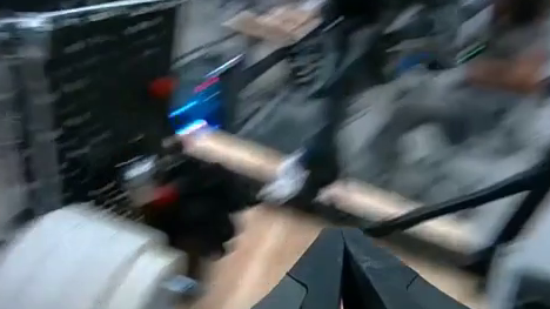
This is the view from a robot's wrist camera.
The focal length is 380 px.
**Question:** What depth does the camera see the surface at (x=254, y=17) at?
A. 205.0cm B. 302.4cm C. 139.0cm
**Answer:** A

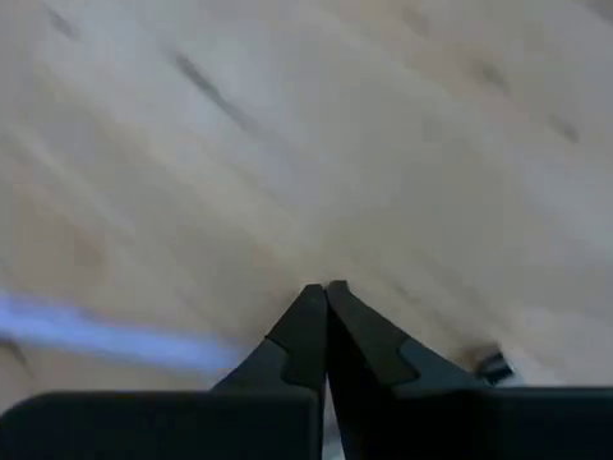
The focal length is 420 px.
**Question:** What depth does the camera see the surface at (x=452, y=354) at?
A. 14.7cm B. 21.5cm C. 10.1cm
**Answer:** C

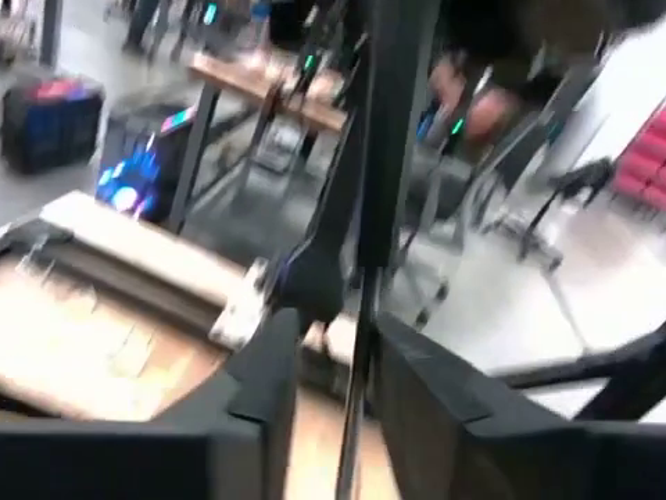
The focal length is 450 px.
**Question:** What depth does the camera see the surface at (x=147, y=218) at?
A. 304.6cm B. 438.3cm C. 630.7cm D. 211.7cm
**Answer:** D

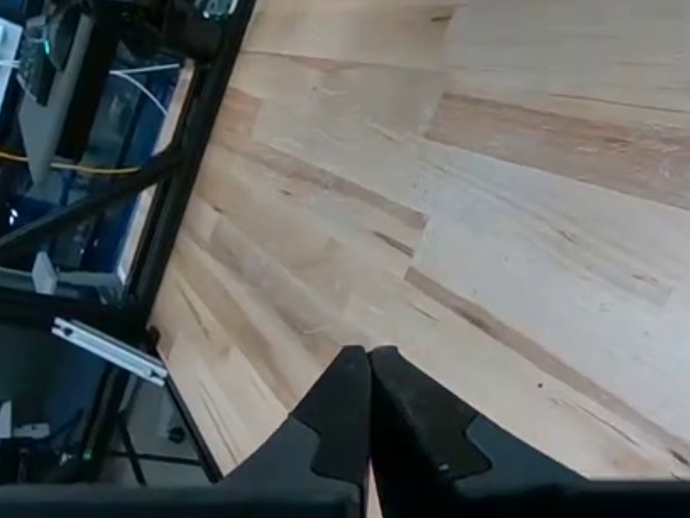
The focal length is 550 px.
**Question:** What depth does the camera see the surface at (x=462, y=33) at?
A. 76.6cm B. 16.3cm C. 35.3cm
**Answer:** C

